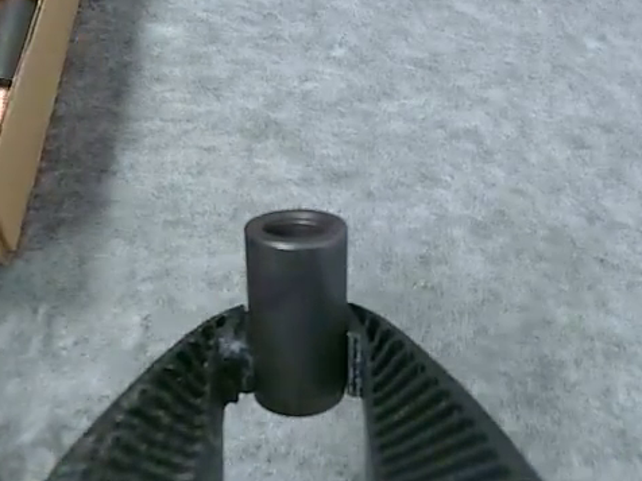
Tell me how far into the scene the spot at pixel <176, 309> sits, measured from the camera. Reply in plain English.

The spot at pixel <176, 309> is at a depth of 18.6 centimetres.

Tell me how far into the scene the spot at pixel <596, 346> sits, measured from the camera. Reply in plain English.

The spot at pixel <596, 346> is at a depth of 20.4 centimetres.

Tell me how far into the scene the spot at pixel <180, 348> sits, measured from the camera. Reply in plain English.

The spot at pixel <180, 348> is at a depth of 11.5 centimetres.

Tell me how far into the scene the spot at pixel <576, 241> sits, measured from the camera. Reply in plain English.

The spot at pixel <576, 241> is at a depth of 22.1 centimetres.

